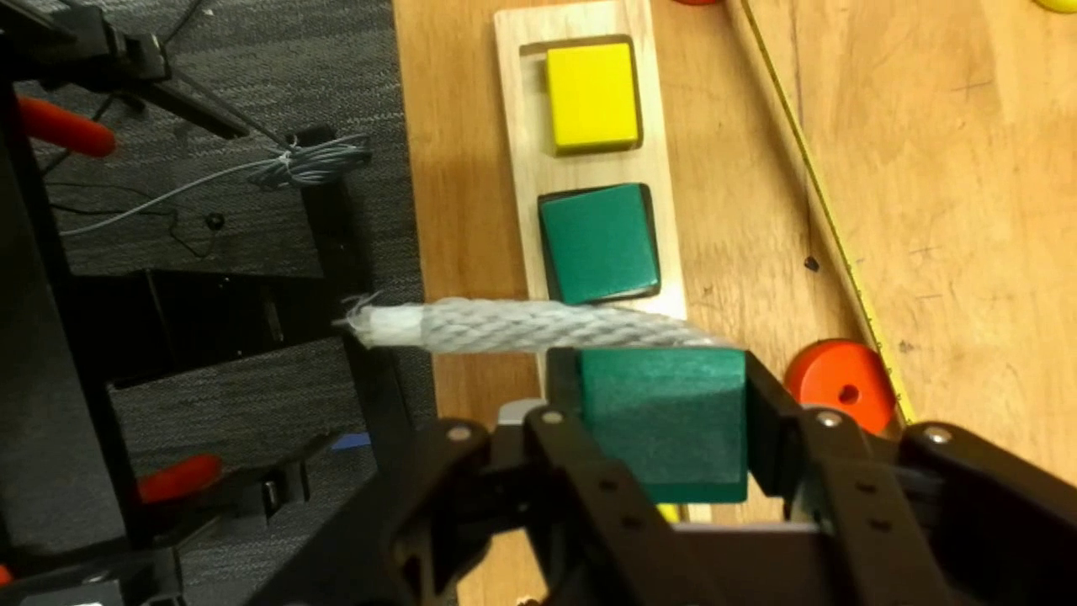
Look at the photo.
> To grasp the yellow block at (589, 70), what opening width is needed? Roughly is fine.
3 centimetres
> Which of these is closer to the viewer: the yellow block at (589, 70) or the green square block at (663, 394)?
the green square block
